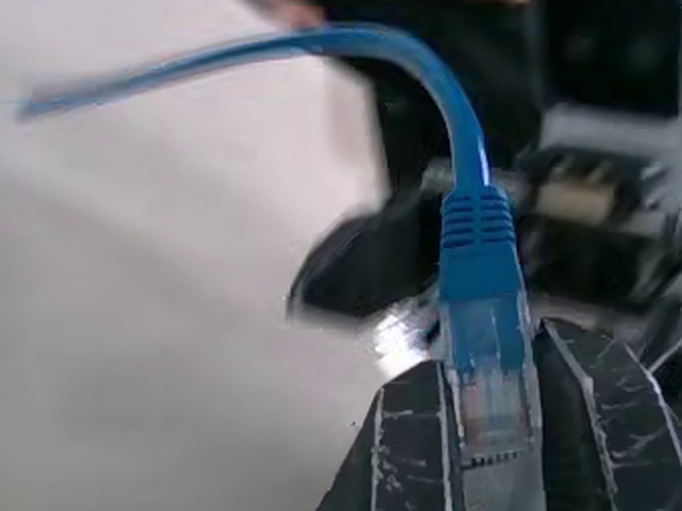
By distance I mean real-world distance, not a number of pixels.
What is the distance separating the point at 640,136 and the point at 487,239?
0.380ft

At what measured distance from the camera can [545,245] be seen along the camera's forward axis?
210 mm

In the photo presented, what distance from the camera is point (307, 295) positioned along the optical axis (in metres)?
0.182

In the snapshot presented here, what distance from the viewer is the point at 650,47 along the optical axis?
0.191m

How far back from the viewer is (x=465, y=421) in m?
0.094

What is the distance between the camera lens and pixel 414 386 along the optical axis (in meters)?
0.082

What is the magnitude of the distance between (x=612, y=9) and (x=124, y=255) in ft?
0.583

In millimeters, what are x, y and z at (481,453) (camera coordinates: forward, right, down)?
(91, 16, 23)

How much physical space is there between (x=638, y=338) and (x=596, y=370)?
16.5cm

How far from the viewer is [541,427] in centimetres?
9.0

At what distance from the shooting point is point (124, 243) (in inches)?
11.40

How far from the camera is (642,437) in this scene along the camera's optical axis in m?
0.067

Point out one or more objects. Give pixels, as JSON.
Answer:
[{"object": "tabletop", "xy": [15, 449]}]

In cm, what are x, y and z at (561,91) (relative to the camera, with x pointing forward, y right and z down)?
(21.3, 5.9, -4.4)
